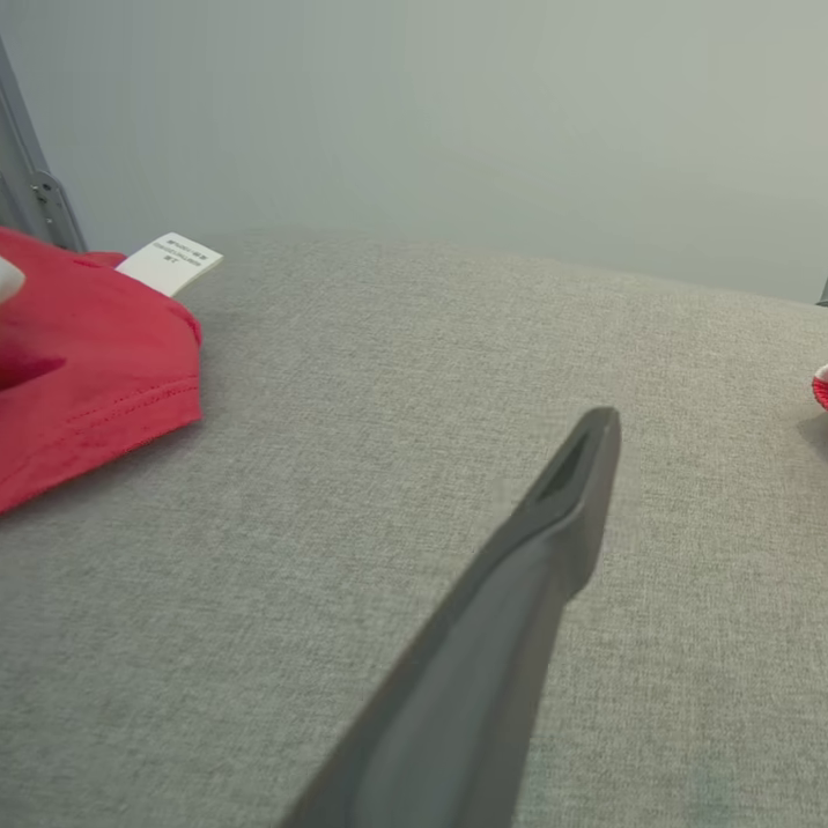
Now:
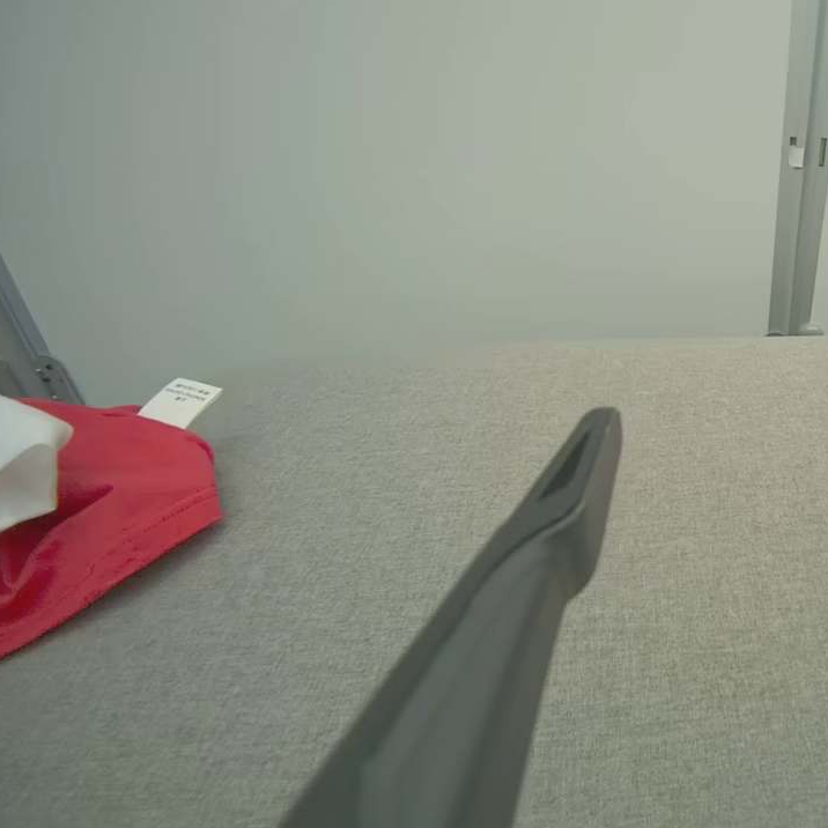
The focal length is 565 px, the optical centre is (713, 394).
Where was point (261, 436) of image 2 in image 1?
[261, 320]
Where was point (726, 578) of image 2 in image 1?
[809, 616]
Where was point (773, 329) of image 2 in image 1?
[826, 296]
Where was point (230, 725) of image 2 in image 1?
[173, 710]
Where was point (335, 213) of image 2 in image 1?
[378, 73]
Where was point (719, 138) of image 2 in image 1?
[821, 72]
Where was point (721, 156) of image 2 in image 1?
[818, 94]
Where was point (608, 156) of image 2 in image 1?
[694, 68]
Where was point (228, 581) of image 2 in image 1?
[195, 503]
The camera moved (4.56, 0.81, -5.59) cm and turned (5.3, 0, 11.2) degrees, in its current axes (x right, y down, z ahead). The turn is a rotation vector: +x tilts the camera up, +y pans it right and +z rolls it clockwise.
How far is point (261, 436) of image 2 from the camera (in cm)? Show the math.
Match in image 1: (261, 320)
Lens distortion: too large to triangulate
Depth by eye ≈ 34.3 cm
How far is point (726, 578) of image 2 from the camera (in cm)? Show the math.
Match in image 1: (809, 616)
Lens distortion: small
Corrected for the turn = (809, 616) rotated by (-5.3, 0, -11.2) degrees = (861, 654)
Disparity in x = 861 - 726 = 135 px
Pixels from centre = 861 - 713 = 148 px
Depth = (focal length * move right - pixels from centre * move ahead) / disparity = (565 * 4.56 - 148 * (-5.59)) / 135 = (2576.4 - (-827.32)) / 135 = 3403.72 / 135 = 25.2 cm
